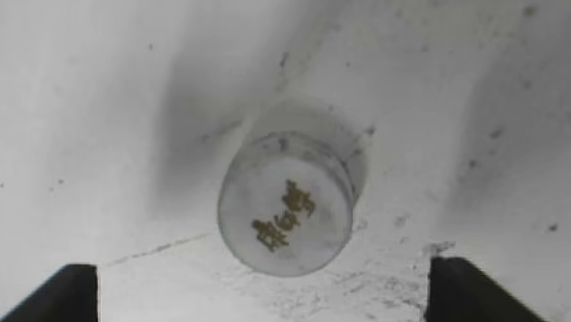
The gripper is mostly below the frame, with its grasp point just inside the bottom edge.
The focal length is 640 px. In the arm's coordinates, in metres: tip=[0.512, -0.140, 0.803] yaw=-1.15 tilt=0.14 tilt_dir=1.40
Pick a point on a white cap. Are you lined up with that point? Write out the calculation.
White cap: at (288, 204)
Spot straight below the gripper: (275, 254)
Error right in the image: about 0.003 m
Error up in the image: about 0.012 m
Image right, in the arm's axes = (cos(yaw), sin(yaw)) = (cos(-1.15), sin(-1.15)) = (0.408, -0.913)
Image up, in the arm's axes = (-sin(yaw), cos(yaw)) = (0.913, 0.408)
Move = error right * image right + error up * image up = 0.003 * (0.408, -0.913) + 0.012 * (0.913, 0.408) = (0.012, 0.002) m
Target = tip + move = (0.512, -0.140) + (0.012, 0.002) = (0.524, -0.138) m
Distance to move = sqrt(0.012^2 + 0.002^2) = 0.012 m
Lined up (within 0.02 m)? 0.012 < 0.02, so yes
